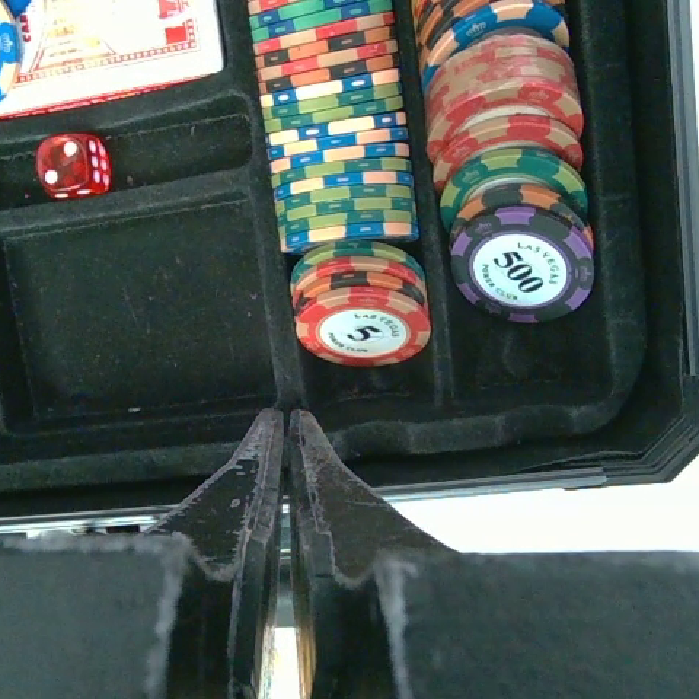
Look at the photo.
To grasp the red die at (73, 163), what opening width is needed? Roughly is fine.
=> 2 cm wide.
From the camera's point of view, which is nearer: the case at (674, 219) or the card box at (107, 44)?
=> Looks like the case.
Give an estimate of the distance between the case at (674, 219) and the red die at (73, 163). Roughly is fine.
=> Roughly 17 cm.
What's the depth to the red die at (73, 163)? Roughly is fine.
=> 19 cm from the camera.
